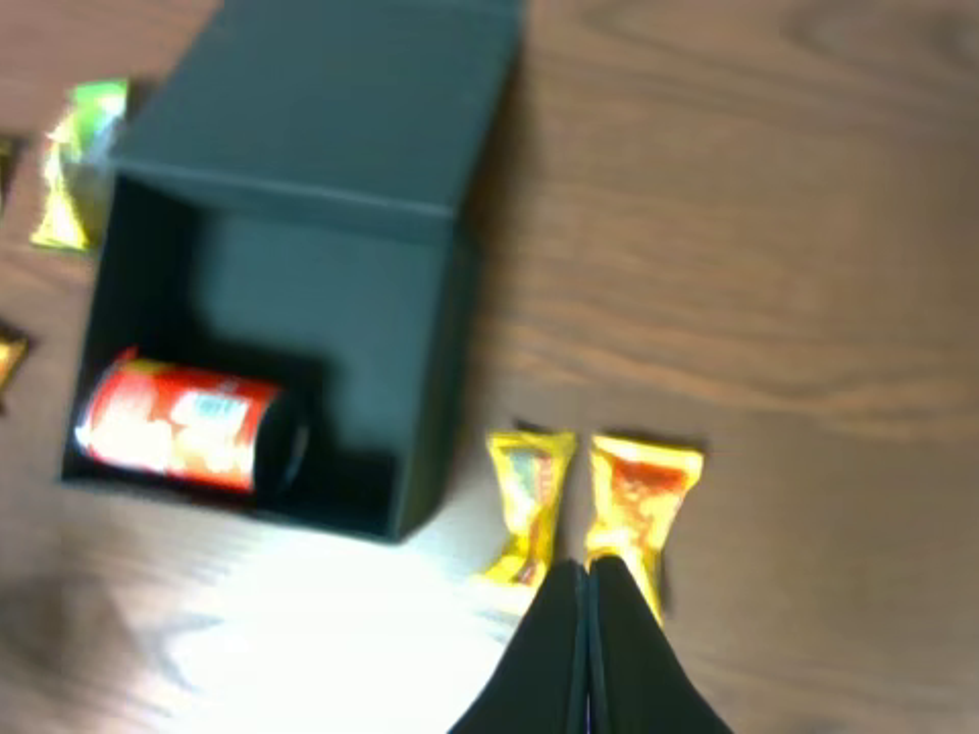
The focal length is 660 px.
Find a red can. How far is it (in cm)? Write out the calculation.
Pixel: (186, 425)
Edge pixels: (181, 478), (206, 372)
Span in pixels = √((206 - 181)² + (478 - 372)²) = 109 px
Physical span ≈ 6.2 cm
Depth = focal length × physical span / span in pixels = 660 × 6.2 / 109 = 37.5 cm
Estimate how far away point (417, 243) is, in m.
0.436
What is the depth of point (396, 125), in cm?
38.8
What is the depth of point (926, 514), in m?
0.420
